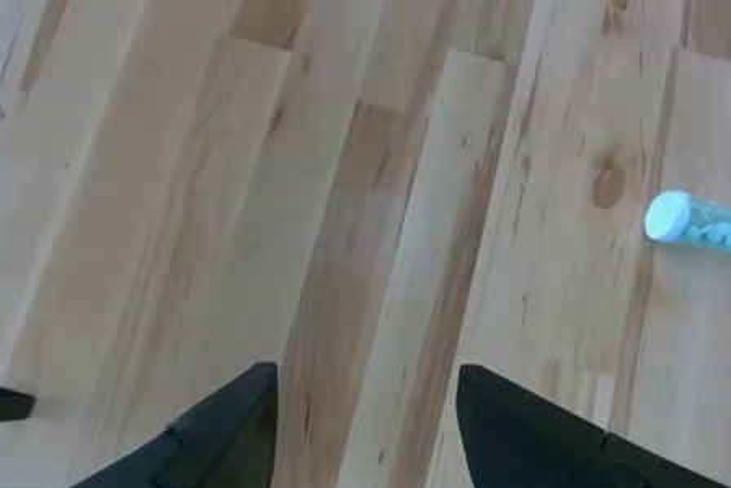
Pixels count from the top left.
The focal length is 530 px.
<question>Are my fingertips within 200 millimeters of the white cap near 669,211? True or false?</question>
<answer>false</answer>
